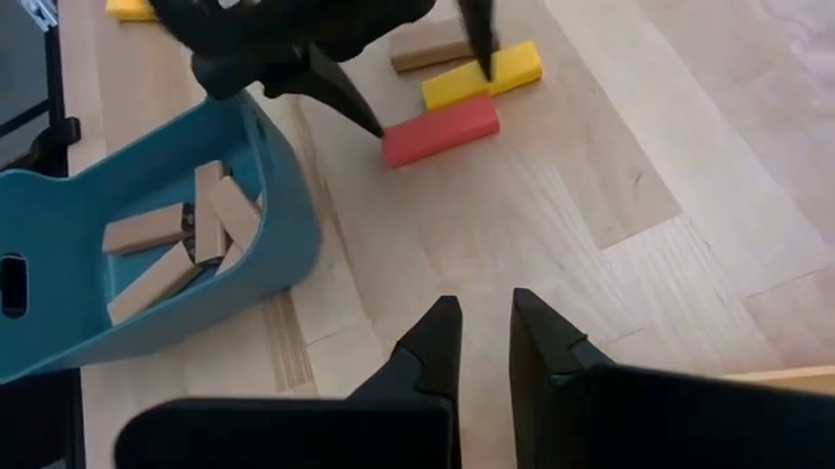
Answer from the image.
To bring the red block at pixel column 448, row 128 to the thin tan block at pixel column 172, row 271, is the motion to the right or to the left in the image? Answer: left
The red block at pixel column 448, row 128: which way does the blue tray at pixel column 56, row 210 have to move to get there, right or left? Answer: right
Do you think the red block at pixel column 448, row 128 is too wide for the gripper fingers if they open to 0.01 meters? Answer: yep
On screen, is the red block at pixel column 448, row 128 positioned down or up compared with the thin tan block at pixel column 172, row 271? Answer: up
